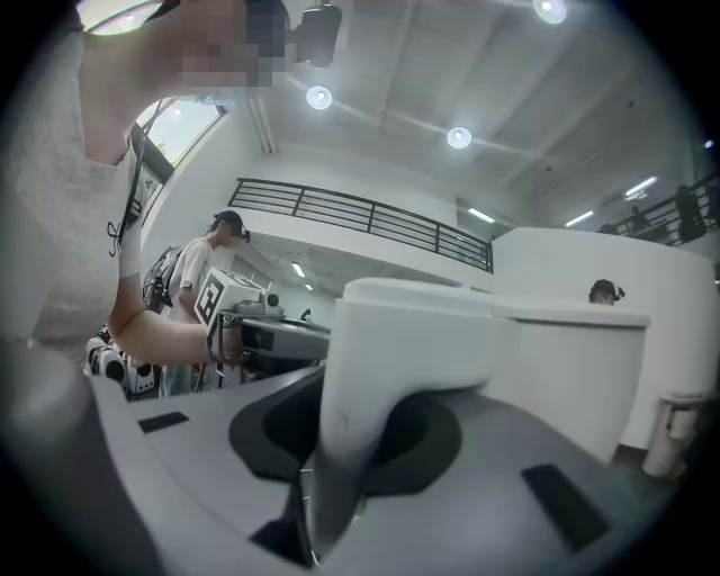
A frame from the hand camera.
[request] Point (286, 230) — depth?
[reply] 9 ft.
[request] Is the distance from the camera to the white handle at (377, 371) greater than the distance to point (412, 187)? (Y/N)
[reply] N.
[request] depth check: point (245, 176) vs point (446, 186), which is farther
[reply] Point (446, 186).
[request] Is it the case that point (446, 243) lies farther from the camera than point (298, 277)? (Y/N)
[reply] N.
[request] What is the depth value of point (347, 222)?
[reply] 10 ft.
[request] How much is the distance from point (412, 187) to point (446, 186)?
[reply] 3 ft.
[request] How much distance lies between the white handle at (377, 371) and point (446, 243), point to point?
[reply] 12 ft.
